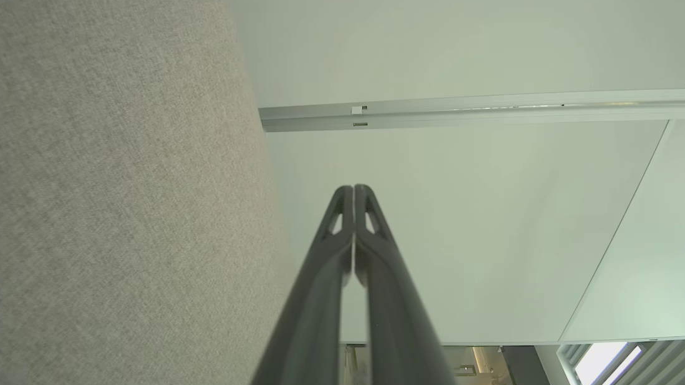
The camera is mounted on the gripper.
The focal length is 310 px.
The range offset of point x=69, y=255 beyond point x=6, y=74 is 28 mm.
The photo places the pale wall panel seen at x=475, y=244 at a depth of 894 mm.
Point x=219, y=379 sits 268 mm from the camera.
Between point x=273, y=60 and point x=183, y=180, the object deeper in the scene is point x=273, y=60.
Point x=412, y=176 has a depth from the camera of 792 mm.
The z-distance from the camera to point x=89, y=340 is 151 mm.
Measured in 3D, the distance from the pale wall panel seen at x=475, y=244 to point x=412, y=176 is 302 mm.
